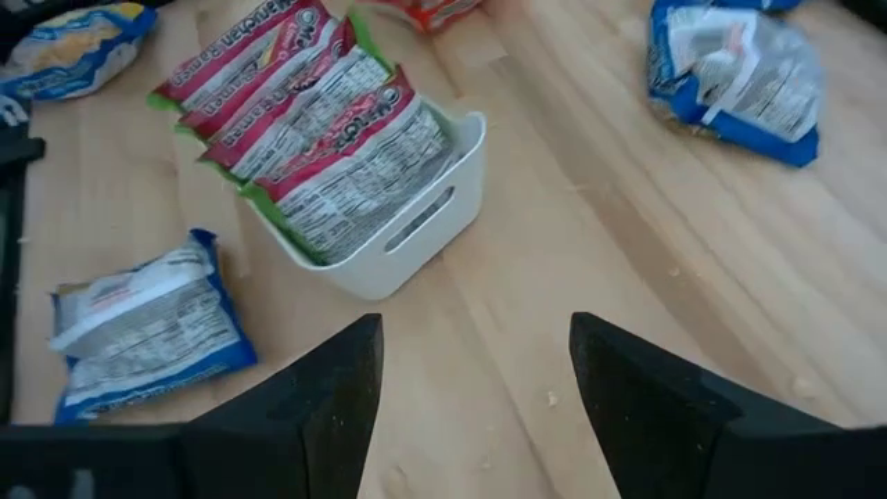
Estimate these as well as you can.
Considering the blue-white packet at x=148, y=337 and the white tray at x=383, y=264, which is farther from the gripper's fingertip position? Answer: The blue-white packet.
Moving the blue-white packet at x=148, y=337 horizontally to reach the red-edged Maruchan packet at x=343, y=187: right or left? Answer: Right.
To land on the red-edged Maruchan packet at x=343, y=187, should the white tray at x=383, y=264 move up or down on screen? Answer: Up.
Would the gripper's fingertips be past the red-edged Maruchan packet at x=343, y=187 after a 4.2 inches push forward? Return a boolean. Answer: False
